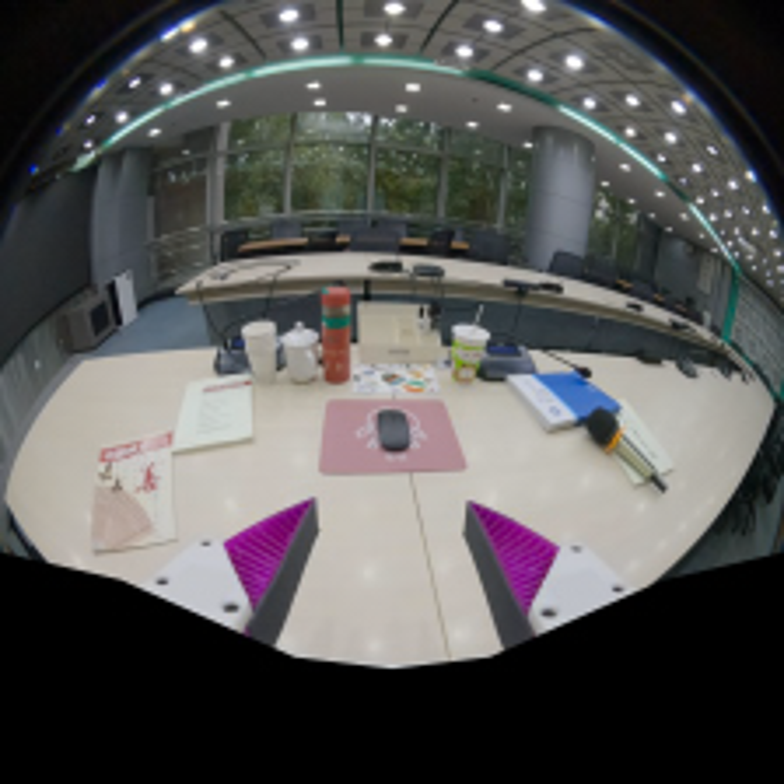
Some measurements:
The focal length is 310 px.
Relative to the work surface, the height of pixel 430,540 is 0.0 cm.
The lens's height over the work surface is 39.8 cm.
